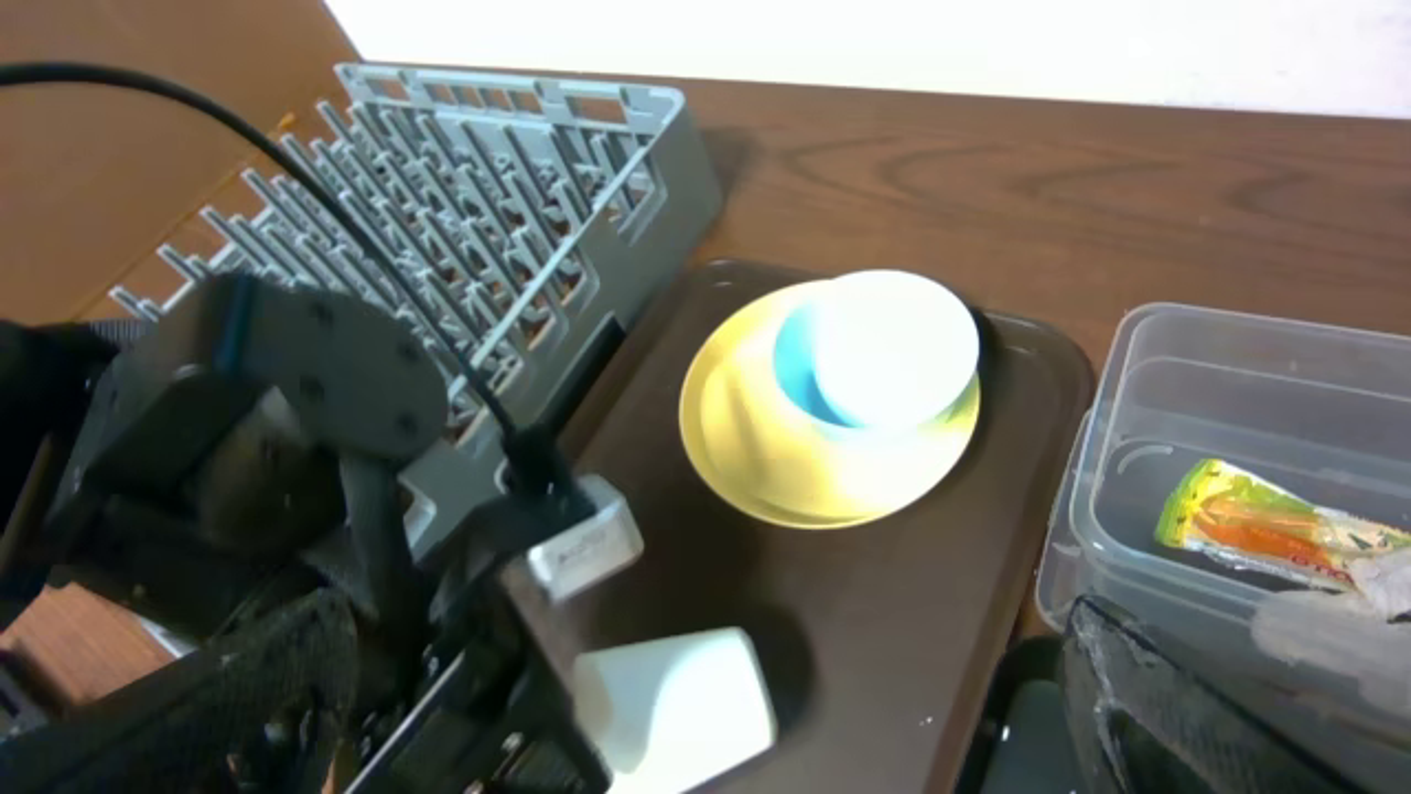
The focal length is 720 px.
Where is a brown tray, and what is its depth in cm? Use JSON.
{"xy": [874, 607], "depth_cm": 38.2}
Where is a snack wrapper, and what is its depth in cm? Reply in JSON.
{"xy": [1237, 519], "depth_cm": 33.5}
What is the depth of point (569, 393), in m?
0.505
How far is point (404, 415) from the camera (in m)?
0.204
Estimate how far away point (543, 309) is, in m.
0.481
